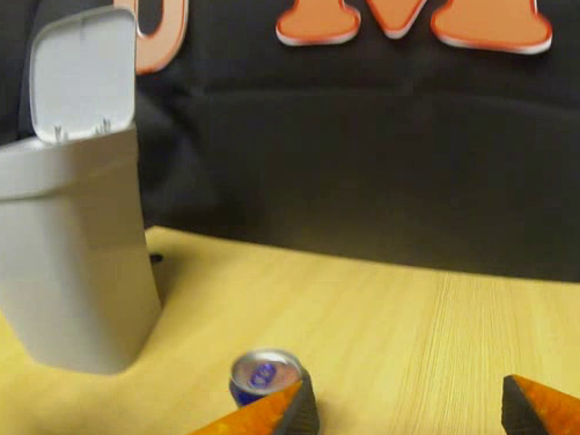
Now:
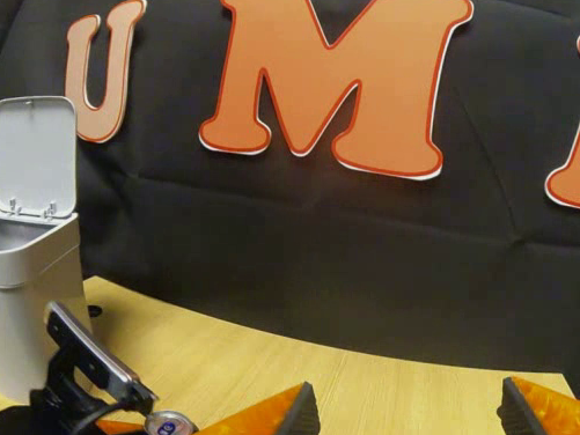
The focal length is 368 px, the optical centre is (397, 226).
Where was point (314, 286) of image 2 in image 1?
[418, 190]
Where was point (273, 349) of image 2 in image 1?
[365, 276]
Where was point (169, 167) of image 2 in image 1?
[241, 74]
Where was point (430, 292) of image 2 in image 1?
[550, 187]
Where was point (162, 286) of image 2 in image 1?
[233, 218]
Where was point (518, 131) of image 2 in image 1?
out of view
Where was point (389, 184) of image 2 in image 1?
[495, 61]
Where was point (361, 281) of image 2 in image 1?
[474, 179]
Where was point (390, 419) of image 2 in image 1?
[520, 341]
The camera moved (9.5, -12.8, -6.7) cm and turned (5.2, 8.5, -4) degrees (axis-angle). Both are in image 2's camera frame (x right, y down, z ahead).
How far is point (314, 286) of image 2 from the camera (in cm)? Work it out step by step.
In image 1: (418, 190)
Lens distortion: too large to triangulate
Estimated depth ≈ 61.3 cm
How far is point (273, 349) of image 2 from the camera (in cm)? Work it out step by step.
In image 1: (365, 276)
Lens distortion: too large to triangulate
Estimated depth ≈ 63.9 cm
